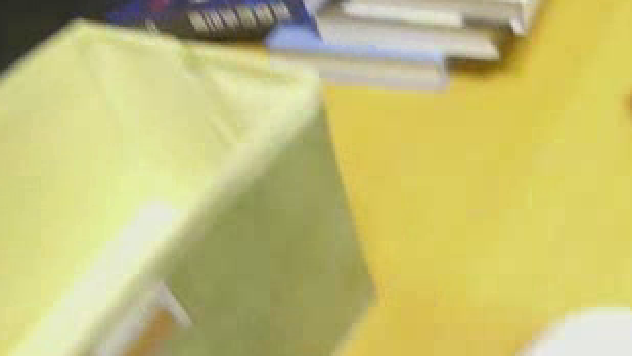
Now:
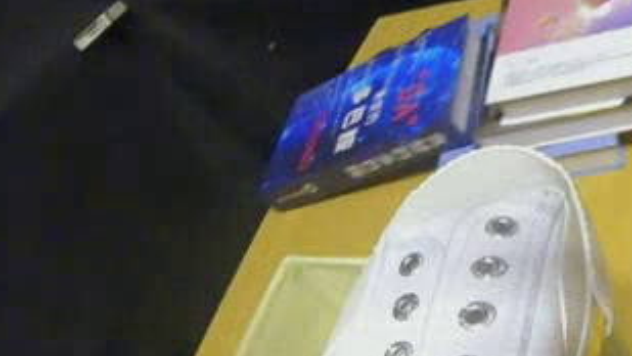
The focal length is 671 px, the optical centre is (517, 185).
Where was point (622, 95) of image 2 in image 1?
[463, 14]
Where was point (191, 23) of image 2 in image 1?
out of view
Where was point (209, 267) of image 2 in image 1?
hidden
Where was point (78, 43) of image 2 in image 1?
out of view
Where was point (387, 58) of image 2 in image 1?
out of view
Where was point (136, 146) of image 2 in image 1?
out of view
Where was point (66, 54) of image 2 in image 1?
out of view
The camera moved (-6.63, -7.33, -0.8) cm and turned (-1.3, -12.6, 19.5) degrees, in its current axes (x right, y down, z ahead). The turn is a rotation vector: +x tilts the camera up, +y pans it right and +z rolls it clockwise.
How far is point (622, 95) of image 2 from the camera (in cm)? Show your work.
In image 1: (463, 14)
Lens distortion: too large to triangulate
Estimated depth ≈ 50.3 cm
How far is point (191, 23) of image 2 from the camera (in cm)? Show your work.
In image 1: out of view, so can't triangulate
Estimated depth ≈ 95.8 cm
